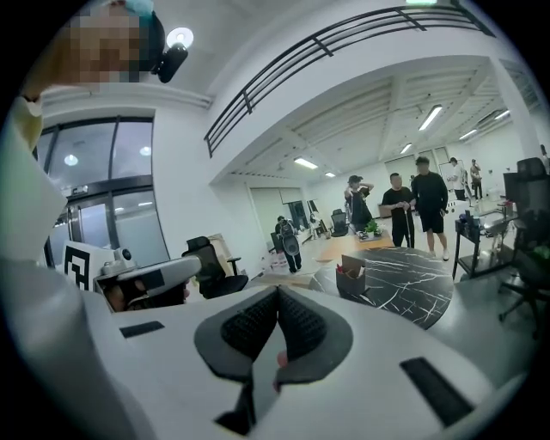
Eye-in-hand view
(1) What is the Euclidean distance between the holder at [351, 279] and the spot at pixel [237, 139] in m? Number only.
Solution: 2.53
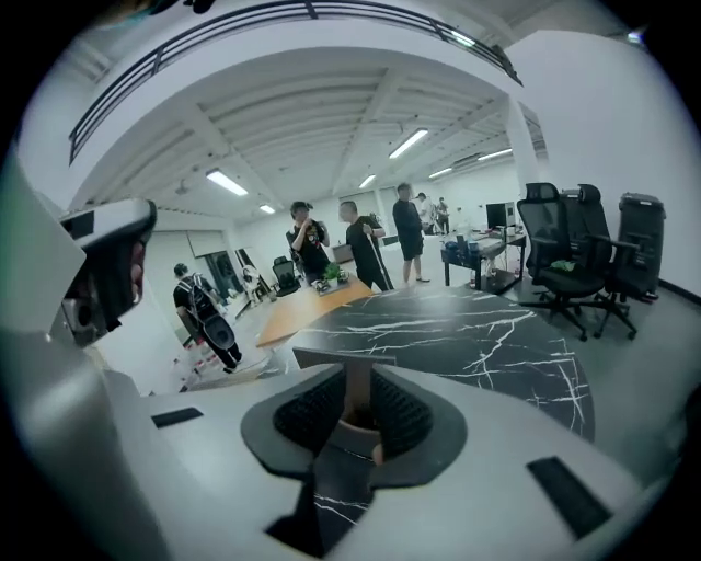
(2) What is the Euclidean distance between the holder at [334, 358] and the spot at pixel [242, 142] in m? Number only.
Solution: 2.97
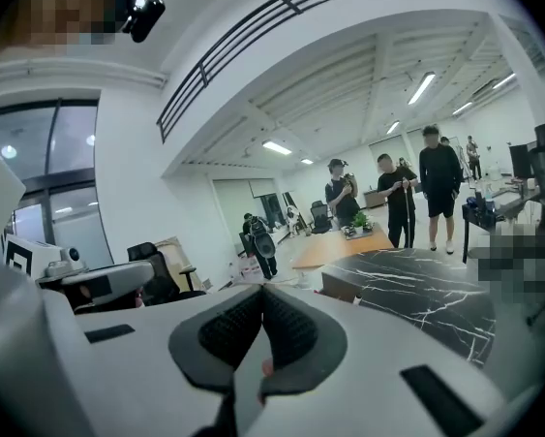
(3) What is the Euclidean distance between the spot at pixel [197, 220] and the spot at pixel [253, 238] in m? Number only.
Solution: 1.30
